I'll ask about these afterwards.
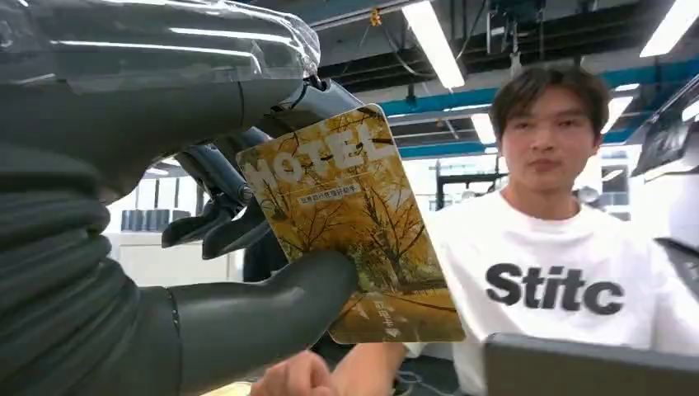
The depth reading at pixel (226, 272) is 59 centimetres.
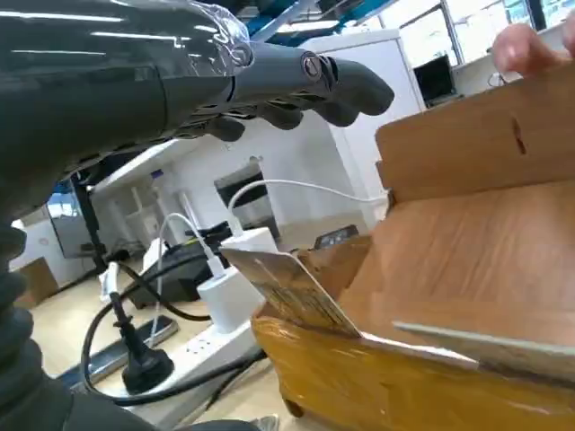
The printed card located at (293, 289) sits 16 centimetres from the camera.
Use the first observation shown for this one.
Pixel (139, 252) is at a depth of 47 centimetres.
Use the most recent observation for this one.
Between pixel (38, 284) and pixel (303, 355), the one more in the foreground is pixel (303, 355).
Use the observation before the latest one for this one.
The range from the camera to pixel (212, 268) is 57 centimetres.
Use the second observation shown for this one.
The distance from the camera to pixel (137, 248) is 124 centimetres.
